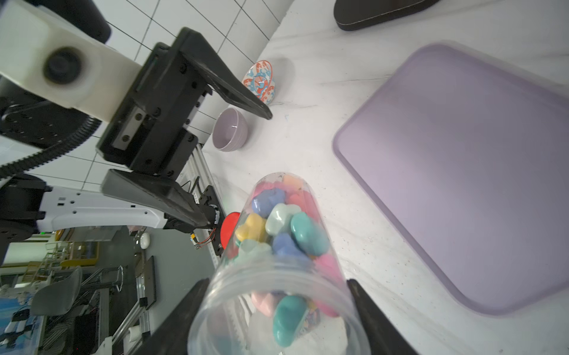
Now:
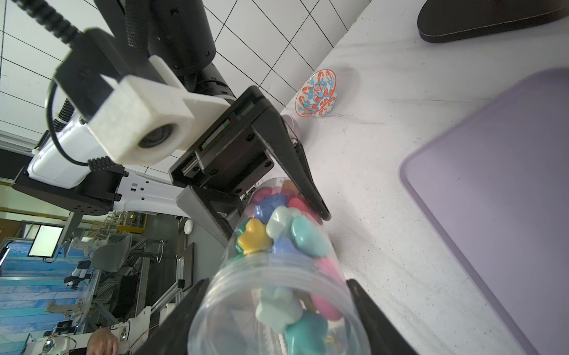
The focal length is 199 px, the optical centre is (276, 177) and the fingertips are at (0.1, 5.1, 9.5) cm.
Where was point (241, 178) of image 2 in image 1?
[169, 158]
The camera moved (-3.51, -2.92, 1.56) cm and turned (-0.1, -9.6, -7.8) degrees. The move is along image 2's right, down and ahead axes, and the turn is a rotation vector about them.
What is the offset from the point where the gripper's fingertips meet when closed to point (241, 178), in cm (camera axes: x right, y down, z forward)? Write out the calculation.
In image 1: (169, 158)
Lens distortion: small
Without the rotation = (169, 158) rotated by (0.1, 9.6, 7.8) degrees = (212, 148)
Disparity in y = 148 − 178 = -30 px
Pixels from centre = 148 − 177 = -29 px
Depth = (focal length × move down − pixels from centre × move ahead) ÷ disparity = (199 × (-2.92) − (-29) × 1.56) ÷ (-30) = (-581.08 − (-45.24)) ÷ (-30) = -535.84 ÷ (-30) = 17.9 cm
Right of the camera = (x − centre x) × depth ÷ focal length = (241 − 276) × 17.9 ÷ 199 = -3.1 cm
Down from the camera = (y − centre y) × depth ÷ focal length = (178 − 177) × 17.9 ÷ 199 = 0.1 cm
Offset = (right, down, depth) − fingertips = (-3.1, 0.1, 17.9) − (0.1, 5.1, 9.5) = (-3.2, -5.0, 8.4) cm
Would the fingertips close on that exact spot? no
